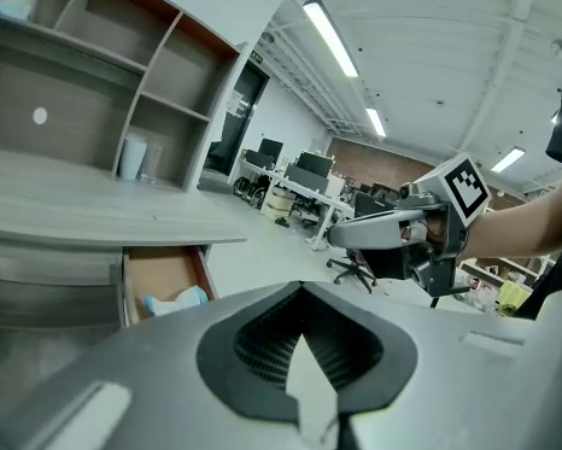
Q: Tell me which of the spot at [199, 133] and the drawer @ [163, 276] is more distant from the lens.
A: spot at [199, 133]
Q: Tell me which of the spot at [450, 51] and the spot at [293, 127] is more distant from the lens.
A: spot at [293, 127]
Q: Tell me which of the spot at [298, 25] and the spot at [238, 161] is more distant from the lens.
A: spot at [238, 161]
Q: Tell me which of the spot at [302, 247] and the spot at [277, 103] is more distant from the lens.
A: spot at [277, 103]
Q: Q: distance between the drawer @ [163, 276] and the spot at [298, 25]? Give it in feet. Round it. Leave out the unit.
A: 10
